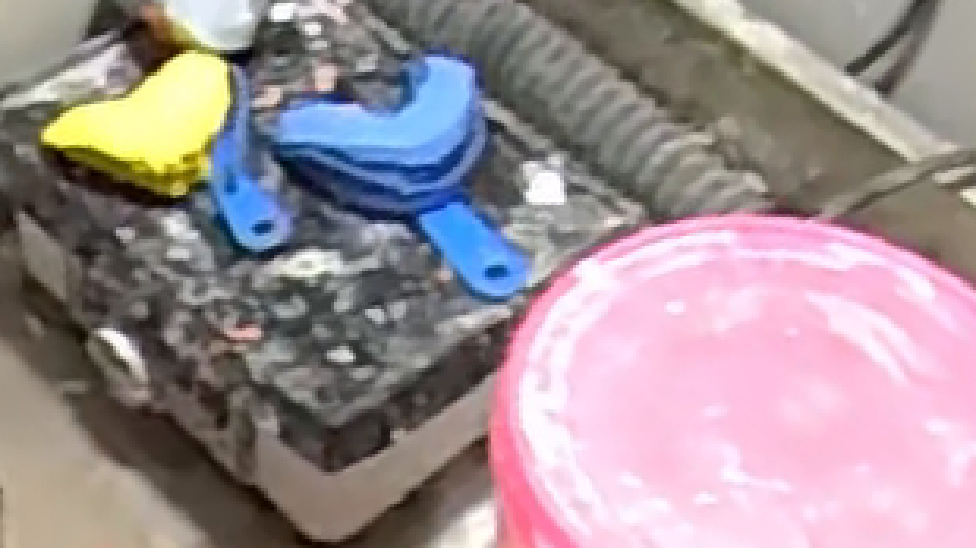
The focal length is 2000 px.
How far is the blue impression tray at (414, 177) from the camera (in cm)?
72.1
